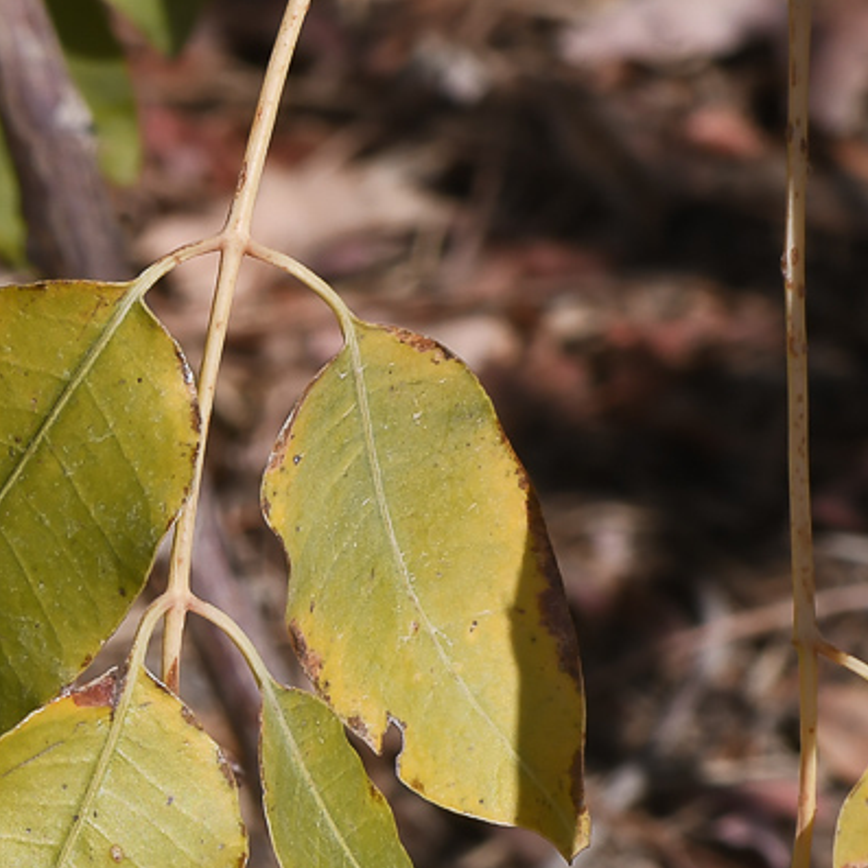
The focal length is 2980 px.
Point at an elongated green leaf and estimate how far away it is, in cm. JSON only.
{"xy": [429, 582], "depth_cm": 41.0}
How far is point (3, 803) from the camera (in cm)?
38.6
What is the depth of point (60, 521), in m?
0.403
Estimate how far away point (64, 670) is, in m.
0.403
